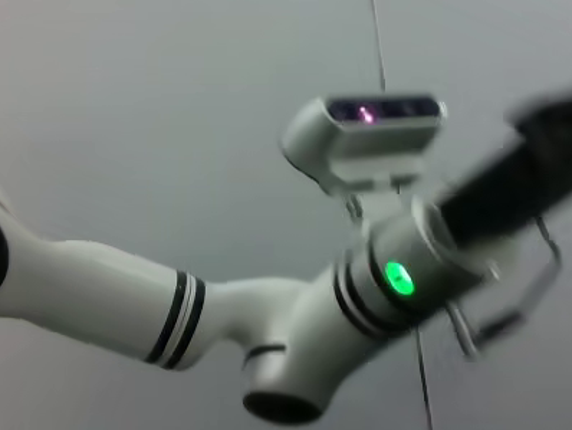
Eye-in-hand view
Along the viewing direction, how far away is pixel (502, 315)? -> 74.5 cm
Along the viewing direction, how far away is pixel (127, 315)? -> 48.3 cm
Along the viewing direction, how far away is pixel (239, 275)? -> 73.3 cm
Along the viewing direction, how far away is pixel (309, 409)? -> 50.9 cm
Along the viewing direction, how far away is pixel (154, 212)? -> 73.0 cm
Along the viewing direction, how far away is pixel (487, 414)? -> 74.5 cm
